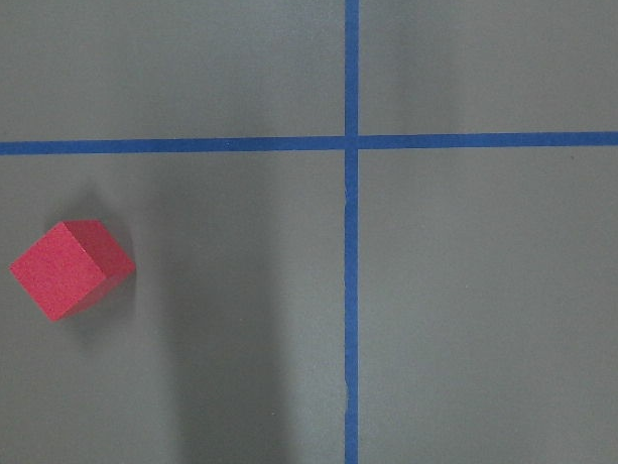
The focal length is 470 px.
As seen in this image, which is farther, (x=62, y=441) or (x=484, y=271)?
(x=62, y=441)

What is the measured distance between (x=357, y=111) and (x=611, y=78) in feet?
0.604

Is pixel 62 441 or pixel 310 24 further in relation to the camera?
pixel 62 441

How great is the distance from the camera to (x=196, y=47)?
34.7 centimetres

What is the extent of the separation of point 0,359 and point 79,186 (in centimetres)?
15.7

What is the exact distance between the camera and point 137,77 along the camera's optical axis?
350 millimetres

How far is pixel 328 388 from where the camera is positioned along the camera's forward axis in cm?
36.4

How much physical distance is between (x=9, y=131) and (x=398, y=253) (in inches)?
12.42

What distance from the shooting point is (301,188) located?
0.352 meters

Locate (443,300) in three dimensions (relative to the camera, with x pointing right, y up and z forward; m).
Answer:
(0.102, -0.052, 0.355)

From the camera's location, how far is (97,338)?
36.9 cm

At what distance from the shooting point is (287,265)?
358 mm

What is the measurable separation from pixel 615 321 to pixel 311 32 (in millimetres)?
313

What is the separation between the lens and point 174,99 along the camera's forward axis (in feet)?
1.150

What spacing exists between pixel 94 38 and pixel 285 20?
0.146 metres

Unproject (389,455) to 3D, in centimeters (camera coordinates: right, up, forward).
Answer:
(6.3, -17.5, 36.6)

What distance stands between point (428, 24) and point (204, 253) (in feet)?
0.784

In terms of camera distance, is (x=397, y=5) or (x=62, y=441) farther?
(x=62, y=441)

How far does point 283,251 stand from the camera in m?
0.357

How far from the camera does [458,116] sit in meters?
0.343

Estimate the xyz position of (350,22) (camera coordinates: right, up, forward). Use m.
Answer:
(0.030, 0.154, 0.340)
